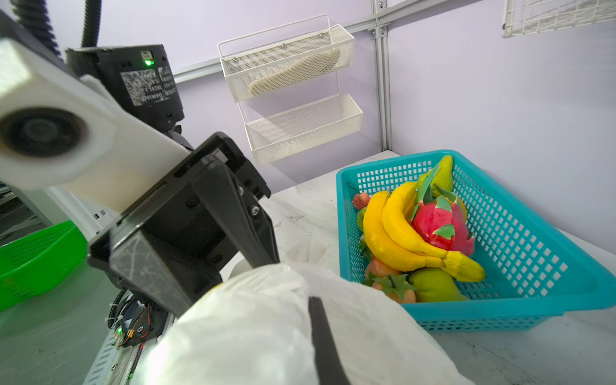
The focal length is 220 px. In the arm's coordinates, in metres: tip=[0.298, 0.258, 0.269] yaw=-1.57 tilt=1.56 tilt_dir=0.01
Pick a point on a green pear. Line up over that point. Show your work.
Green pear: at (435, 285)
Where the gripper would land: below the image
Error right in the image ~ 0.138 m
Error up in the image ~ 0.130 m
Image right, in the arm's axes = (cos(yaw), sin(yaw)) = (cos(-1.57), sin(-1.57)) = (0.001, -1.000)
Image up, in the arm's axes = (-sin(yaw), cos(yaw)) = (1.000, 0.001)
Move = error right * image right + error up * image up = 0.138 * (0.001, -1.000) + 0.130 * (1.000, 0.001) = (0.130, -0.138) m
New position = tip + move = (0.298, 0.258) + (0.130, -0.138) = (0.428, 0.120) m
Distance to move = sqrt(0.130**2 + (-0.138)**2) = 0.190 m
Lined up before moving (within 0.02 m)? 0.190 >= 0.02, so no
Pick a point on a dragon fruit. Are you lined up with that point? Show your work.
Dragon fruit: at (437, 221)
Where the gripper would land: below the image
Error right in the image ~ 0.180 m
Error up in the image ~ 0.208 m
Image right, in the arm's axes = (cos(yaw), sin(yaw)) = (cos(-1.57), sin(-1.57)) = (0.001, -1.000)
Image up, in the arm's axes = (-sin(yaw), cos(yaw)) = (1.000, 0.001)
Move = error right * image right + error up * image up = 0.180 * (0.001, -1.000) + 0.208 * (1.000, 0.001) = (0.208, -0.180) m
New position = tip + move = (0.298, 0.258) + (0.208, -0.180) = (0.506, 0.078) m
Distance to move = sqrt(0.208**2 + (-0.180)**2) = 0.275 m
Lined up (within 0.02 m)? 0.275 >= 0.02, so no
